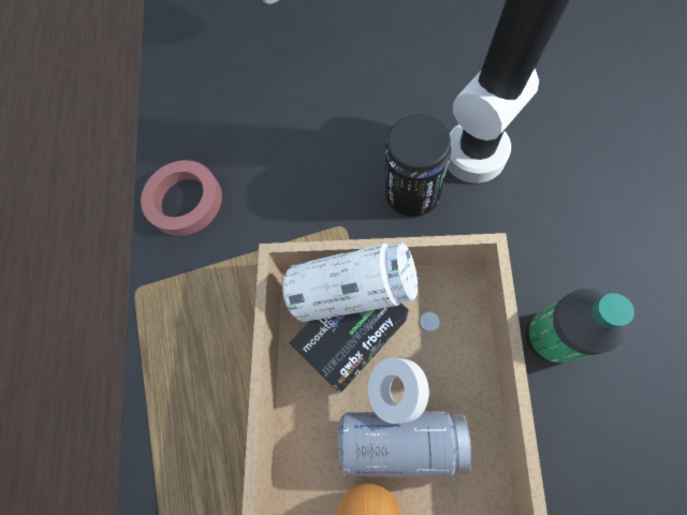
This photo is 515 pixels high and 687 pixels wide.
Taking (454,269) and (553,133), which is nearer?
(454,269)

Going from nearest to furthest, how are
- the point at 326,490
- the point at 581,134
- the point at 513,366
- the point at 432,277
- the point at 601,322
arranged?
the point at 601,322, the point at 513,366, the point at 326,490, the point at 432,277, the point at 581,134

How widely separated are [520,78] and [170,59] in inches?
23.81

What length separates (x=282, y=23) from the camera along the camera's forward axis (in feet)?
2.489

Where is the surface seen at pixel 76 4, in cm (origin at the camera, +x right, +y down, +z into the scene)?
(-119.4, -113.1, 190.7)

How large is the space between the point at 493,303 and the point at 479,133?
0.209 meters

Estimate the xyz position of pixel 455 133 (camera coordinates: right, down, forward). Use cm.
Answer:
(16.0, -17.7, 60.7)

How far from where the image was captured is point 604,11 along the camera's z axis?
0.698 meters

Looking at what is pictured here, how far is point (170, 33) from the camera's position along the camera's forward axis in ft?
2.548

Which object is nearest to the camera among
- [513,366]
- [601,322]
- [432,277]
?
[601,322]

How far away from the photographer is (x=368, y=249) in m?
0.464

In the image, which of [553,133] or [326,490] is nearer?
[326,490]

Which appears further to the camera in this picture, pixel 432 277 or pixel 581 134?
pixel 581 134

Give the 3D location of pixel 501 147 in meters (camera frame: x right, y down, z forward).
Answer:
(0.220, -0.153, 0.593)

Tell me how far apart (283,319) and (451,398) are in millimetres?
235

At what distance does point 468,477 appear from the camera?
488 mm

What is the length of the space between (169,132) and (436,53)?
0.459 meters

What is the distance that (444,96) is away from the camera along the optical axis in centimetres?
67.3

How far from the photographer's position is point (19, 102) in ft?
5.719

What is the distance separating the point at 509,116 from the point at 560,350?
10.46 inches

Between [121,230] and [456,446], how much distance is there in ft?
4.627

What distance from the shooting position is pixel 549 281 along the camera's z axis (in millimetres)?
559

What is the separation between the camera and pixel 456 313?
55.2cm
